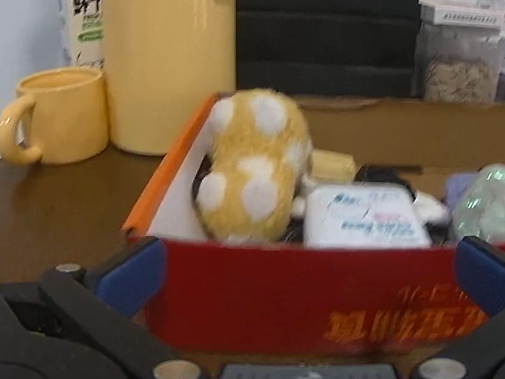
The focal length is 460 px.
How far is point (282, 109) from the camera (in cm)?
27.0
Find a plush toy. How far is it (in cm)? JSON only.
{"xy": [261, 137], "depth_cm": 26.5}
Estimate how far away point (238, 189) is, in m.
0.248
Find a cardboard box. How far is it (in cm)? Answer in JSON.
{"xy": [224, 299], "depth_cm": 18.6}
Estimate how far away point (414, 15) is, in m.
0.543
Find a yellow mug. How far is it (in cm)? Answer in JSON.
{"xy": [59, 107], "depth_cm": 38.1}
